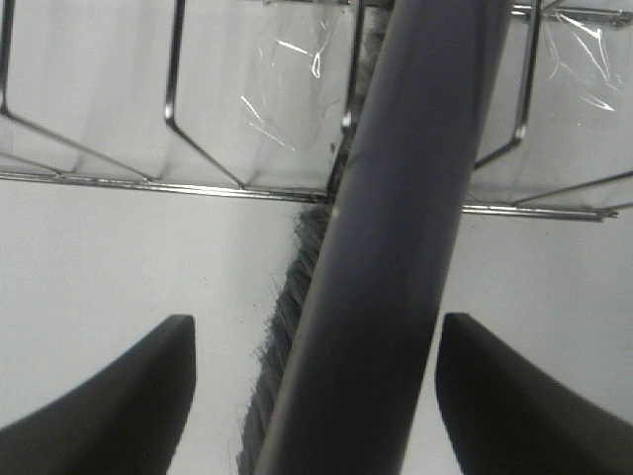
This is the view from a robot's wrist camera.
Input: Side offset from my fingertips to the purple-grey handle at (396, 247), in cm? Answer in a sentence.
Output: The horizontal offset in the image from the tool tip to the purple-grey handle at (396, 247) is 1.7 cm right.
